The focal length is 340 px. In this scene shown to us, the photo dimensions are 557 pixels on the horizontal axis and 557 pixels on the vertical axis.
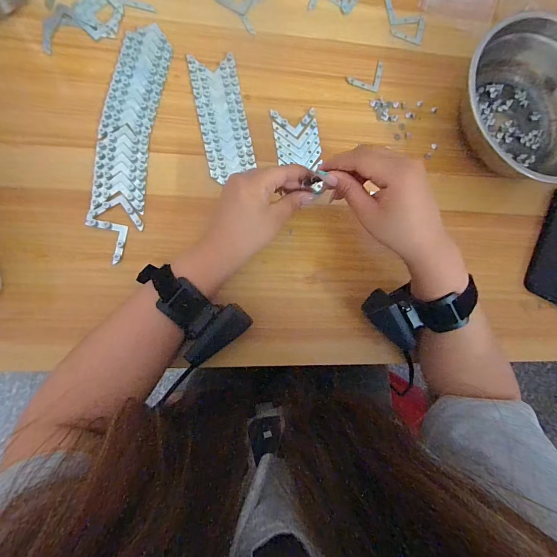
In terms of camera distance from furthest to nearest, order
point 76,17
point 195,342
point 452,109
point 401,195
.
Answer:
point 452,109 > point 76,17 > point 195,342 > point 401,195

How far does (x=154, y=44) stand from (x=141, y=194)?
0.565 ft

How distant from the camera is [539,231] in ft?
1.42

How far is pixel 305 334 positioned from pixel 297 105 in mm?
273

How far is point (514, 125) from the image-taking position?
435mm

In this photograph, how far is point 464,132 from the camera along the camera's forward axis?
41.6 cm

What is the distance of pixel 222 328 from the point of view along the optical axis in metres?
0.34

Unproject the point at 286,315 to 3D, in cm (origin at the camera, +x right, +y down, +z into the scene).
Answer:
(0.9, 4.1, 37.4)

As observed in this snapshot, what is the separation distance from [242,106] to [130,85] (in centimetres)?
12.4

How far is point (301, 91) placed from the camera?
1.341 feet

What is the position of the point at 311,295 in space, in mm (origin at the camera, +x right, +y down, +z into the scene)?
(38, 19, 383)

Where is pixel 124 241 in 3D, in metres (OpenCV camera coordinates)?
(-0.164, -0.039, 0.360)

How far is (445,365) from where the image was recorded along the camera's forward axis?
0.34m

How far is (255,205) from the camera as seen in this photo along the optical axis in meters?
0.31

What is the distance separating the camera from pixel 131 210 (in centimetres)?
36.1

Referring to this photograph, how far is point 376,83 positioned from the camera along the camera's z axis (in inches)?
16.37

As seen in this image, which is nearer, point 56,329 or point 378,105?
point 56,329

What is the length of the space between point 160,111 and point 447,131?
0.34m

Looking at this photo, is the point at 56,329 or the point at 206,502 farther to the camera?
the point at 56,329

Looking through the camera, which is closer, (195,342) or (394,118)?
(195,342)

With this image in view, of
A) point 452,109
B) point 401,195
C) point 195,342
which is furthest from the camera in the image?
point 452,109

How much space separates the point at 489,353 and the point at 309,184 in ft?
0.81

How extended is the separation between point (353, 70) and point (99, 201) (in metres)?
0.34
